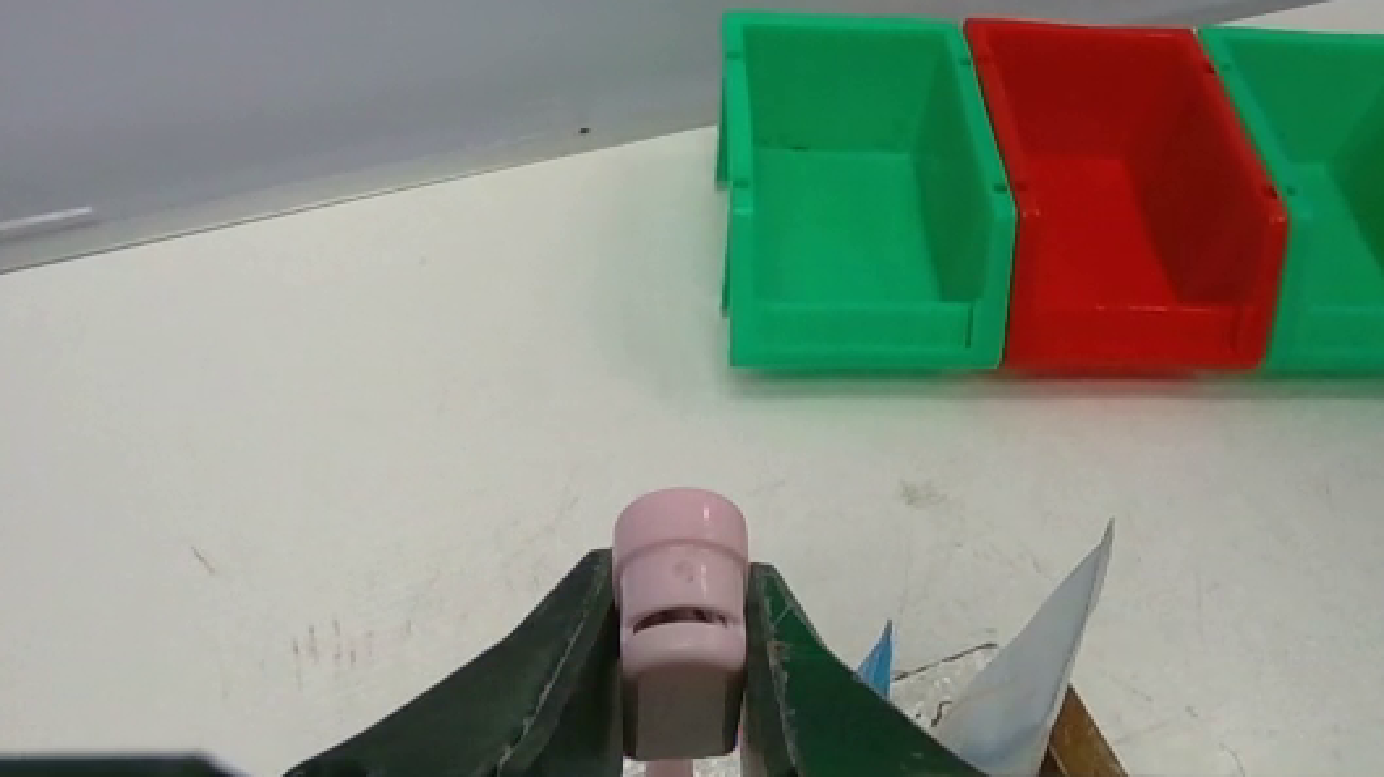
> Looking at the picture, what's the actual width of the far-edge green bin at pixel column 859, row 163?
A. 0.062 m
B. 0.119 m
B
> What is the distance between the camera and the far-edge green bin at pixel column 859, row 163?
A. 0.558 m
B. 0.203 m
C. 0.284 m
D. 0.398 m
A
